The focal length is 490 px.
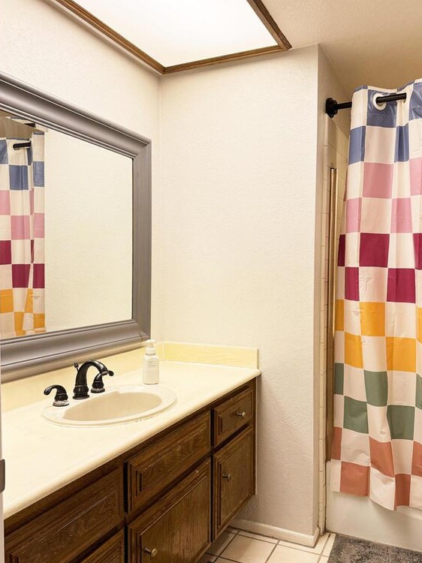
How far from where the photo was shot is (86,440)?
1.43 meters

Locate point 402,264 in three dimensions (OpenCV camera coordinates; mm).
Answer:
(891, -79, 2273)

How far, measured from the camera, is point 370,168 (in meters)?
2.32

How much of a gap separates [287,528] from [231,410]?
0.74 metres

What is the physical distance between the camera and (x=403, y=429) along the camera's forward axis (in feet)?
7.55

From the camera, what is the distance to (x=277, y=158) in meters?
2.33

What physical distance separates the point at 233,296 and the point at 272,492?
0.98 meters

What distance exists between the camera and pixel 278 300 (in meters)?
2.35

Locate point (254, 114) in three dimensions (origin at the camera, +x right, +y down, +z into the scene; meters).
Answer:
(0.21, -0.81, 2.38)

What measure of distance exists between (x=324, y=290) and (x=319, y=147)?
27.0 inches

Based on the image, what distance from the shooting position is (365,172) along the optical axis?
2317 mm

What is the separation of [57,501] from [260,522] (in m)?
1.53

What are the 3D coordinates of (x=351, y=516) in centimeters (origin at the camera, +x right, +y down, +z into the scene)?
(69, 115, 239)

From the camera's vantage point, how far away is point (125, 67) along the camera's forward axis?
89.9 inches

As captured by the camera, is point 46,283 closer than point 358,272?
Yes

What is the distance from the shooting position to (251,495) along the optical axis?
237cm

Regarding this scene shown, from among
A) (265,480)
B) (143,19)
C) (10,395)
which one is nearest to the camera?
(10,395)

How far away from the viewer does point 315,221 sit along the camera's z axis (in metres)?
2.27

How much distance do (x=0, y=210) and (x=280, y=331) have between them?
1333 millimetres

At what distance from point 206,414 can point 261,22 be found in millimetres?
1590

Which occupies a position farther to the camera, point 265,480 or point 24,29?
point 265,480

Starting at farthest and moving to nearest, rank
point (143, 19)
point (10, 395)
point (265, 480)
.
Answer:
point (265, 480) > point (143, 19) > point (10, 395)

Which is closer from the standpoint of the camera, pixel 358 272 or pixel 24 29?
pixel 24 29
